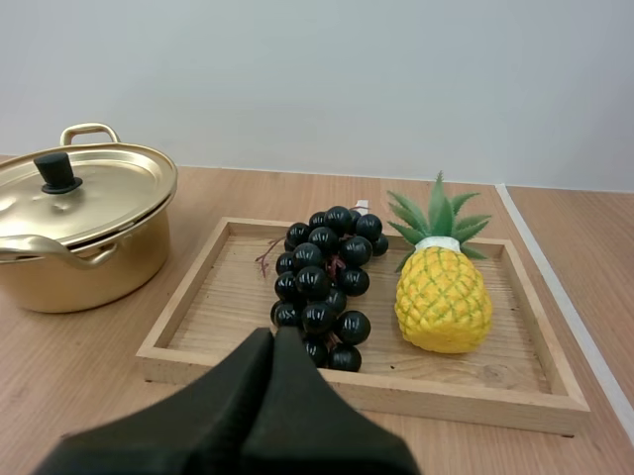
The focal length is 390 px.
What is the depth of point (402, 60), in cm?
39.8
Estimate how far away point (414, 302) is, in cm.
23.2
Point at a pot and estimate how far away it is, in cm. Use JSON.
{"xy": [84, 237], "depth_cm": 24.8}
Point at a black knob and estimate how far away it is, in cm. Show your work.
Position in the image: (53, 165)
Opposite edges: (51, 153), (64, 192)
Size in pixels = √((64 − 51)² + (192 − 153)²) = 41 px
Real size ≈ 3.1 cm
Depth = focal length × real size ÷ size in pixels = 390 × 3.1 ÷ 41 = 29.5 cm
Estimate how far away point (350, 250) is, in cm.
26.8
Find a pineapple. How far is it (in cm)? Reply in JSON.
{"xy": [443, 309], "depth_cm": 22.2}
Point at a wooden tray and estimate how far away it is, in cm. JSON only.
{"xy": [513, 383], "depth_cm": 23.8}
